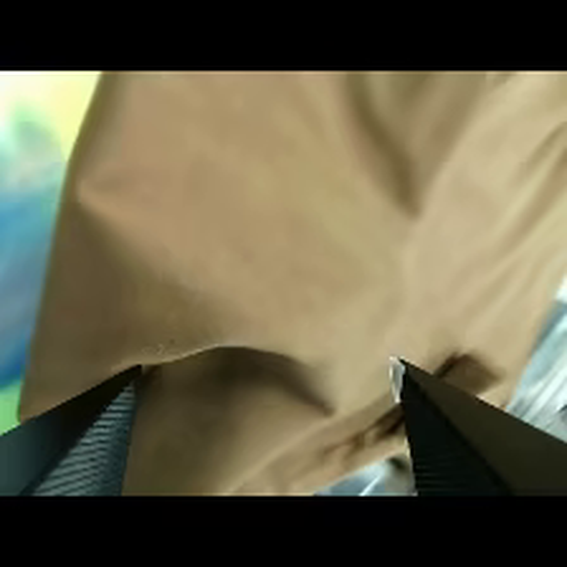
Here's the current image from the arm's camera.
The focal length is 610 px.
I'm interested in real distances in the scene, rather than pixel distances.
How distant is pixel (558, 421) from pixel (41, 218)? My estimate is 22.5in.
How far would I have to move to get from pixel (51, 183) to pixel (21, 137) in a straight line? Roughly 0.7in.
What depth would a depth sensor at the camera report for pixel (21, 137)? Roughly 7.3in.
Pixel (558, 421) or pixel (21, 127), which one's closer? pixel (21, 127)
